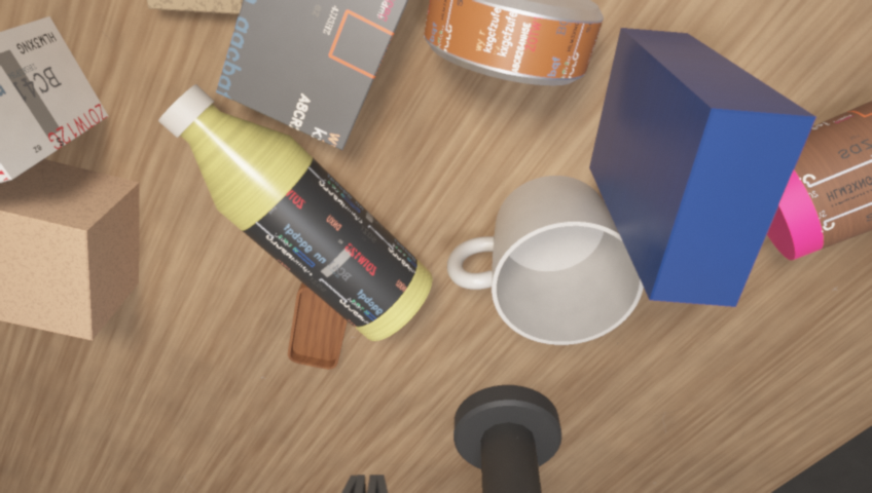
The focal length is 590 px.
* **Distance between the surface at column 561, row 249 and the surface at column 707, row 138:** 20cm
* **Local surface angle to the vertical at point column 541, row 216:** 3 degrees
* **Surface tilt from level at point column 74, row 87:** 90 degrees
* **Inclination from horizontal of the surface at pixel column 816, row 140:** 82 degrees
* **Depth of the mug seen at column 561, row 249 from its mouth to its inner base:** 7cm
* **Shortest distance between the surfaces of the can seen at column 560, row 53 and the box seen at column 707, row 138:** 2cm
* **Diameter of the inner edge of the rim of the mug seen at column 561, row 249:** 8cm
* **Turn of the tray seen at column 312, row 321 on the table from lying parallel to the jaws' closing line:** 75 degrees
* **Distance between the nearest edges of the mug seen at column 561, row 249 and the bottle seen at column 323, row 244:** 2cm
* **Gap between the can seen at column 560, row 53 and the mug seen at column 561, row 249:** 7cm
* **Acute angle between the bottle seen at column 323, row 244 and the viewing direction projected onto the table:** 44 degrees
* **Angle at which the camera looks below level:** 59 degrees
